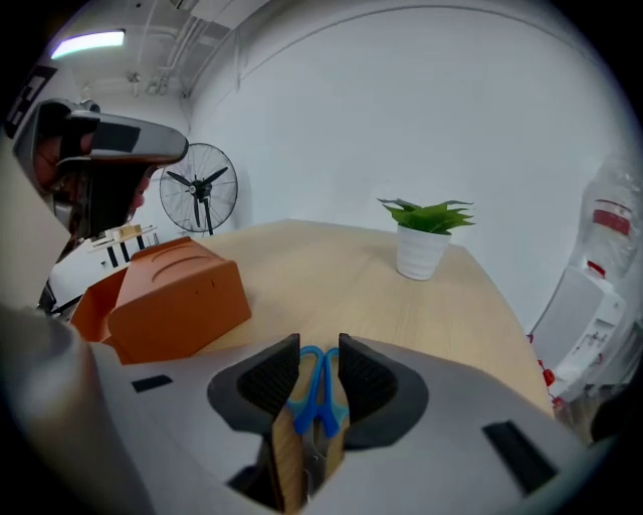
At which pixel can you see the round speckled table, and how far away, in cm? I don't see any round speckled table in this image.
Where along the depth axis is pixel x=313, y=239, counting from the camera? 51.5 cm
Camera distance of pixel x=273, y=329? 16.8 cm
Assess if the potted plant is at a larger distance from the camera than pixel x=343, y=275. nope
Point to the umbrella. The camera can't see the umbrella from here.
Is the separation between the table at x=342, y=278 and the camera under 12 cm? nope
